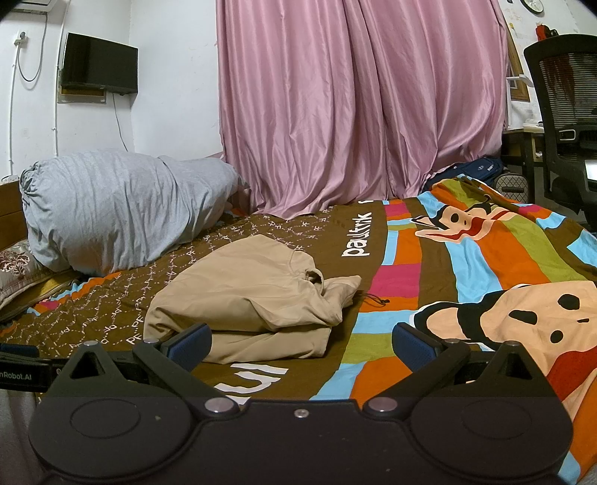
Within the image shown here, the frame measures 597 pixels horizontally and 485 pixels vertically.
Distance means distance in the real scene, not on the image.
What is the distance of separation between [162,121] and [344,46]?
1.313 meters

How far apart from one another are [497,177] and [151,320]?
1335 mm

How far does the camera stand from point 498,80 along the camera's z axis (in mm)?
1011

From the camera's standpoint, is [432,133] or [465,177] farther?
[432,133]

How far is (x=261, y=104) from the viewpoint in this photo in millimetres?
1316

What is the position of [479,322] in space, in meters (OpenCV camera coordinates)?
(0.223, 0.082, 0.294)

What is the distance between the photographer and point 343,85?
117.1cm

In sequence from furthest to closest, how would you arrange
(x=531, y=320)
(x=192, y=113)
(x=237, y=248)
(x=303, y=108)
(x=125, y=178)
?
(x=192, y=113)
(x=303, y=108)
(x=125, y=178)
(x=237, y=248)
(x=531, y=320)

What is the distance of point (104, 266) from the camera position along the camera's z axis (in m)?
0.809

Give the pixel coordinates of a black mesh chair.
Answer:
[567,112]

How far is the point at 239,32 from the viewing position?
3.867 feet

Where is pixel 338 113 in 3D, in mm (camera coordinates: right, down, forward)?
(172, -695, 1208)

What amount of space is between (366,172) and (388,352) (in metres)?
1.216

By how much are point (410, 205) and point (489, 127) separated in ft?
2.511

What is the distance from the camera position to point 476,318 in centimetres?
30.5

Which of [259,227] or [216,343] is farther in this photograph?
[259,227]

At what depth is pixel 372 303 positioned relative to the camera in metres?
0.421

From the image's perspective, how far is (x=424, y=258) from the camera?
0.561 metres
